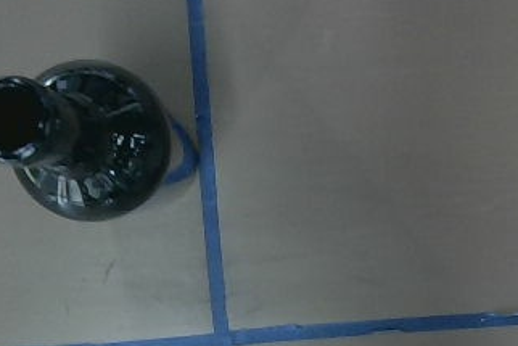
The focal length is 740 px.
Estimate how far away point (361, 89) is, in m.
0.475
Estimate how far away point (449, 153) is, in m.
0.478
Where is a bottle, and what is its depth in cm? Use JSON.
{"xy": [82, 131], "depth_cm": 26.8}
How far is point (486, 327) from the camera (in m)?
0.488
